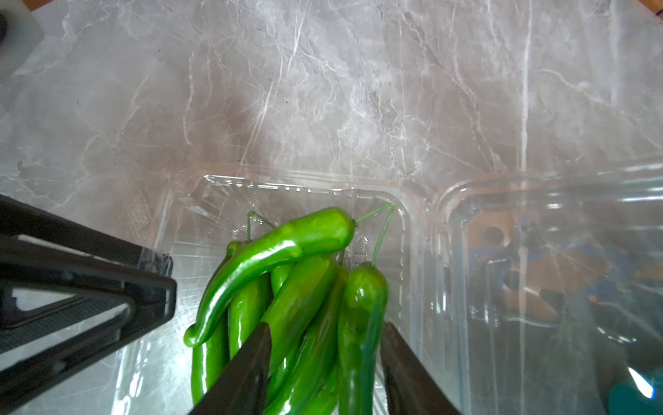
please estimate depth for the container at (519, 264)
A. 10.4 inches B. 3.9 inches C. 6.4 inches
C. 6.4 inches
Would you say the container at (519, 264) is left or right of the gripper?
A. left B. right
B. right
